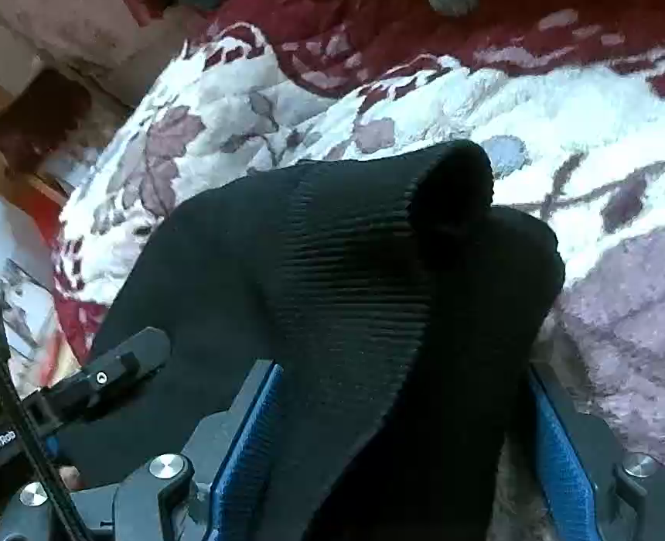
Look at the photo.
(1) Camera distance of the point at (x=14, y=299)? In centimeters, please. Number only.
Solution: 168.1
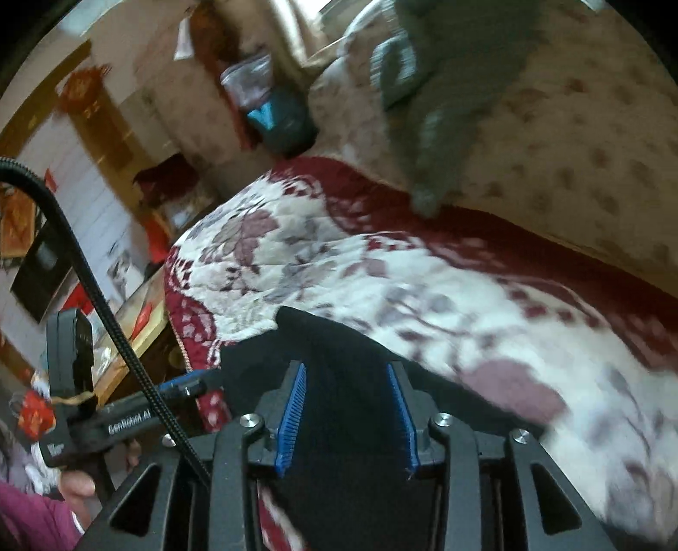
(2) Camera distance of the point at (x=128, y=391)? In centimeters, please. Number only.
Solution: 55.8
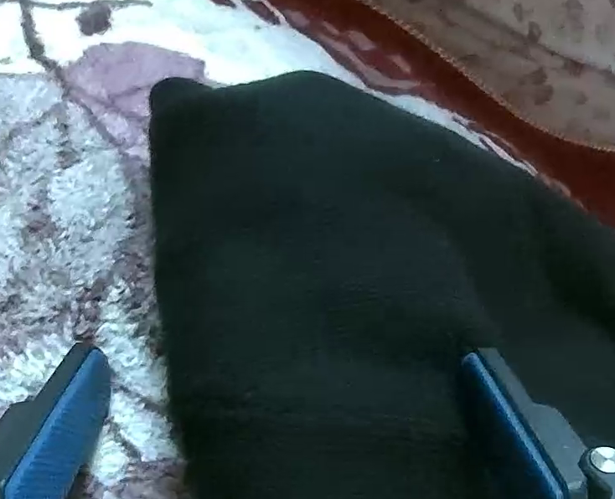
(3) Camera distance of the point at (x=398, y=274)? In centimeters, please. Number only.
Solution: 11.6
